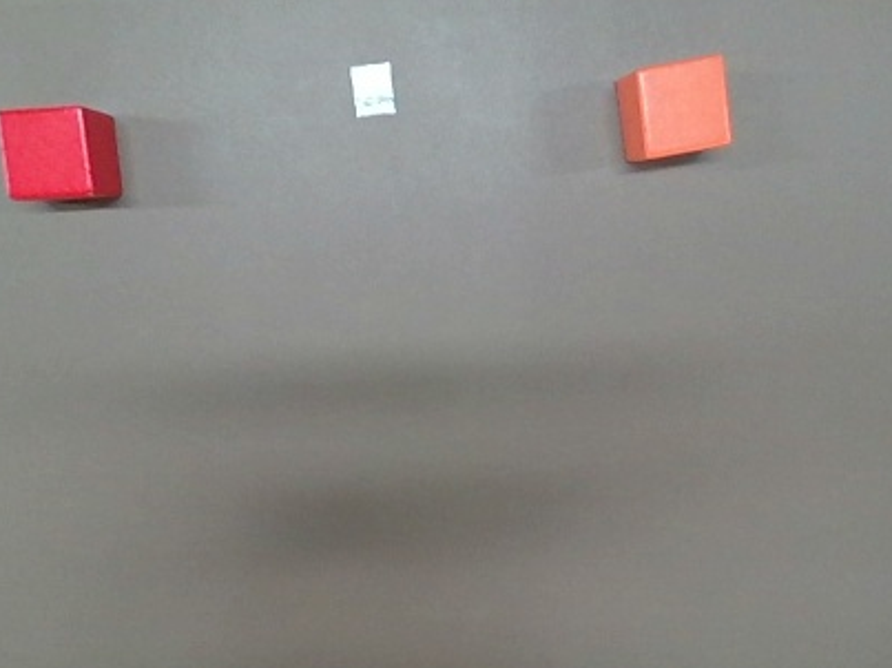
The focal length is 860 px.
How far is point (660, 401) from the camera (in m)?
0.57
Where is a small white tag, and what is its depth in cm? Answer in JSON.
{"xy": [370, 87], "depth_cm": 51.6}
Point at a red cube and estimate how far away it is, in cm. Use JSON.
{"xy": [58, 158], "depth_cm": 48.4}
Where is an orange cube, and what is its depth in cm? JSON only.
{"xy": [676, 111], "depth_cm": 47.9}
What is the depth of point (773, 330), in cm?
55.5
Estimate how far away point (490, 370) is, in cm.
55.9
